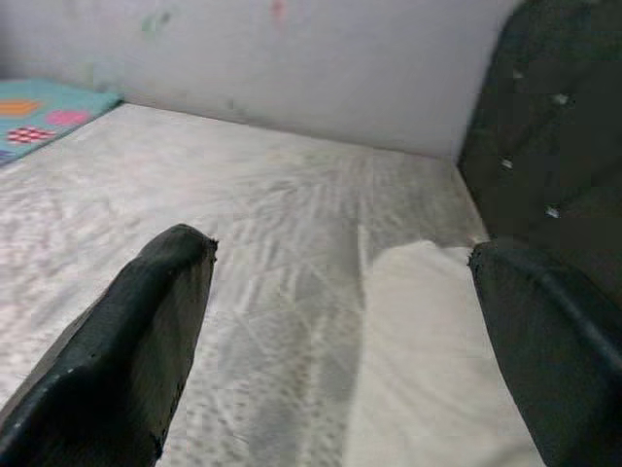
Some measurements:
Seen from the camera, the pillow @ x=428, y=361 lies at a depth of 434 mm.
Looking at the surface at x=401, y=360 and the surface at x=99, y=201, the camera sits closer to the surface at x=401, y=360.
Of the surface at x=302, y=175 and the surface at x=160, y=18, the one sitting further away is the surface at x=160, y=18.
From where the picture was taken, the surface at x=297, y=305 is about 704 mm away.
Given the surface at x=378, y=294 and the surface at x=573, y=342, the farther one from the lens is the surface at x=378, y=294.
